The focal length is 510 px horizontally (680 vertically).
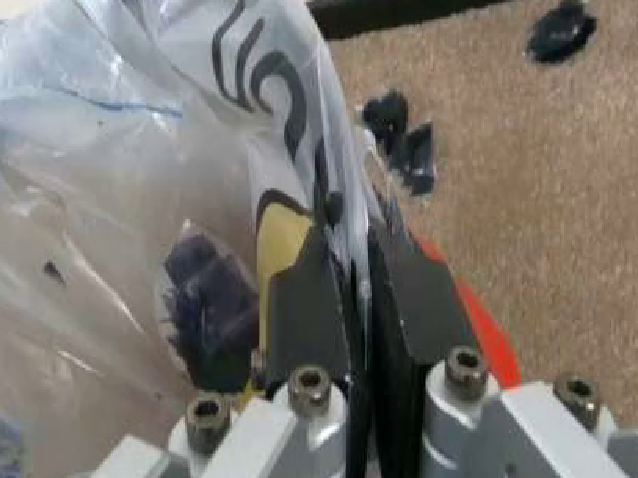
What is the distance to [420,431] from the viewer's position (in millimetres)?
87

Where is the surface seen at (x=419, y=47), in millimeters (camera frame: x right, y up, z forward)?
(106, 154, 555)

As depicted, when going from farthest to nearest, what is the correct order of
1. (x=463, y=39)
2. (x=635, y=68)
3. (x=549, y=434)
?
(x=463, y=39), (x=635, y=68), (x=549, y=434)

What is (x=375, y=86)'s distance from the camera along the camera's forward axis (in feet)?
1.86

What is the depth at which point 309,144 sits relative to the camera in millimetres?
118

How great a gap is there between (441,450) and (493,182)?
426 mm

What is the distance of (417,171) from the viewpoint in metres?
0.51

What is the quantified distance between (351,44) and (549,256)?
28.4cm

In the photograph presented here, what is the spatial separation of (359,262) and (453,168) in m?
0.41

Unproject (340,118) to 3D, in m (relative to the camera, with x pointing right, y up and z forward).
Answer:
(0.005, 0.020, 0.114)

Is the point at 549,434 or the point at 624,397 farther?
the point at 624,397

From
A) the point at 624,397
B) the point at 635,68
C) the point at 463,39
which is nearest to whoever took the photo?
the point at 624,397

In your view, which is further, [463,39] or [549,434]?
[463,39]

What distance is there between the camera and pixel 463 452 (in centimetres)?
8.1

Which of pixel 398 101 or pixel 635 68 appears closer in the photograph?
pixel 635 68

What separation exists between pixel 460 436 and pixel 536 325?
15.02 inches

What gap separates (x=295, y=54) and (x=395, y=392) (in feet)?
0.20

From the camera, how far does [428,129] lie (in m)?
0.52

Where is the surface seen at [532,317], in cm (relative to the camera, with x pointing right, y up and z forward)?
(17.5, -4.9, 43.0)

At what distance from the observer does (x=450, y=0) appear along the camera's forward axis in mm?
536

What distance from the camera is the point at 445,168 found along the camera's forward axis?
0.50 metres

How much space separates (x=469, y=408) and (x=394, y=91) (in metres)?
0.49

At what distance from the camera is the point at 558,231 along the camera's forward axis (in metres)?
0.44
